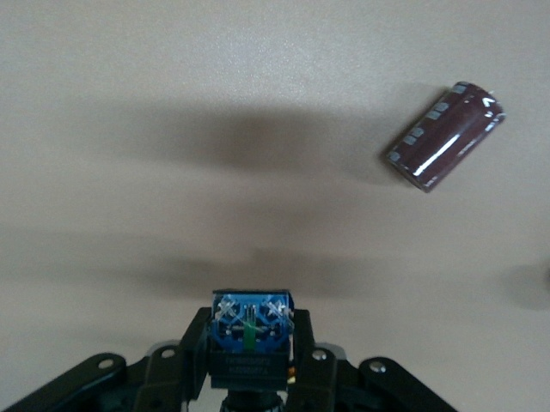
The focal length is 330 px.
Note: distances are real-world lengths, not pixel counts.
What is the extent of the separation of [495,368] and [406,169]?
173mm

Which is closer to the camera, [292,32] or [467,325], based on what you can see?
[292,32]

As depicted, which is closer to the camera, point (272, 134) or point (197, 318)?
point (197, 318)

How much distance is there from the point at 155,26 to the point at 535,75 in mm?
202

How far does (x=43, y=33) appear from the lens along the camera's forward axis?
17.2 centimetres

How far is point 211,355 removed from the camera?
0.144 meters

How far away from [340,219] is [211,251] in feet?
0.268

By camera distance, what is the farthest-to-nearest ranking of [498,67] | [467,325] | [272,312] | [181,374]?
[467,325] > [498,67] > [272,312] > [181,374]

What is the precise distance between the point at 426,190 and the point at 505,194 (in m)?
0.061

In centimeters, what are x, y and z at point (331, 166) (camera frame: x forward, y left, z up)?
(19.1, -3.1, 2.4)

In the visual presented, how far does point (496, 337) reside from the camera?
225 mm

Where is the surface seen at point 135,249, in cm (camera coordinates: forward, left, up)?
(20.8, 8.9, -2.6)

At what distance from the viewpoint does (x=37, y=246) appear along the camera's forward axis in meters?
0.208

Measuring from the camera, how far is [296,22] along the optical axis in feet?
0.555

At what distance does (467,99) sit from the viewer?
0.519 ft

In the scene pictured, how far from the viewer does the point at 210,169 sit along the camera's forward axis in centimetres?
19.2

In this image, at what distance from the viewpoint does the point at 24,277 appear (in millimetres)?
214

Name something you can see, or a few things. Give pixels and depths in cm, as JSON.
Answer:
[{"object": "maroon cylinder", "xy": [446, 134], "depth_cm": 16.1}]
